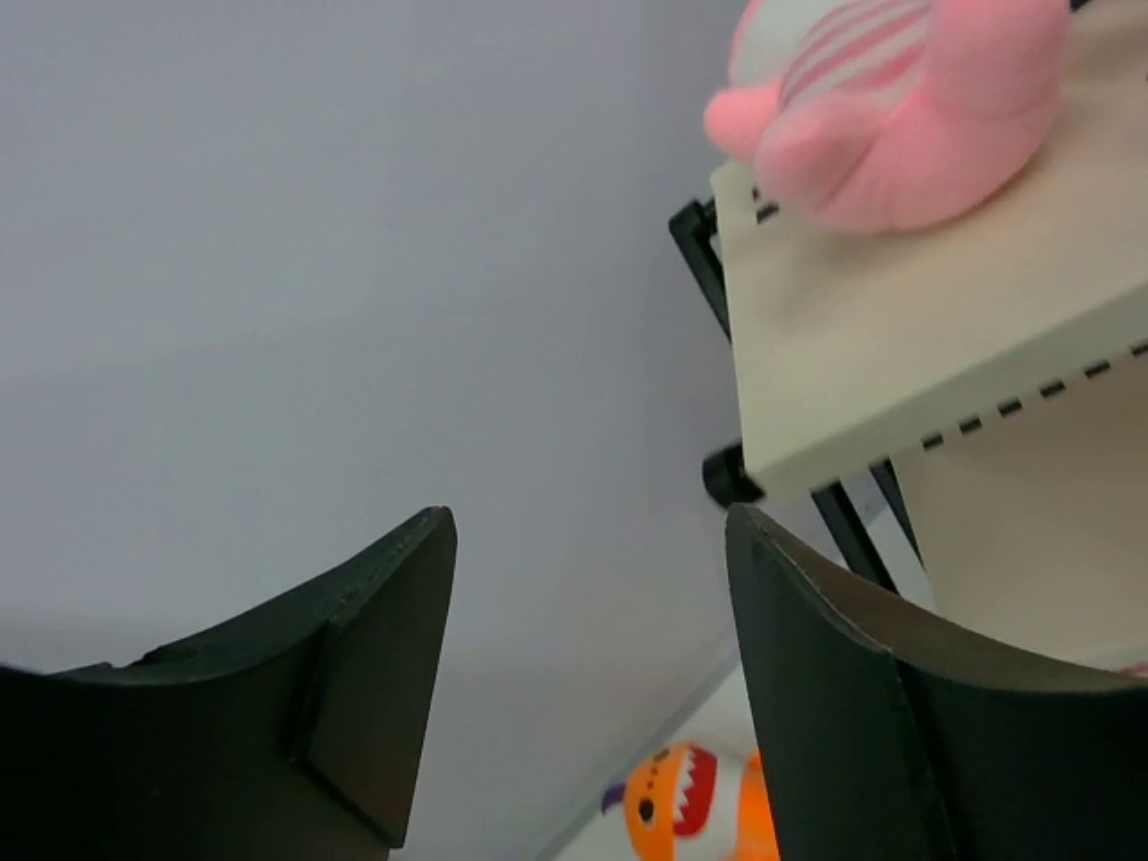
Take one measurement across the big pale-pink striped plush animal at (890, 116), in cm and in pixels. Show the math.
Real span ~ 13.0 cm
Edges: (705, 116), (1053, 116)
Span in pixels = 1053 - 705 = 348 px
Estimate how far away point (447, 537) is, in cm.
14.1
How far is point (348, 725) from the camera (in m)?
0.085
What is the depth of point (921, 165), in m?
0.235
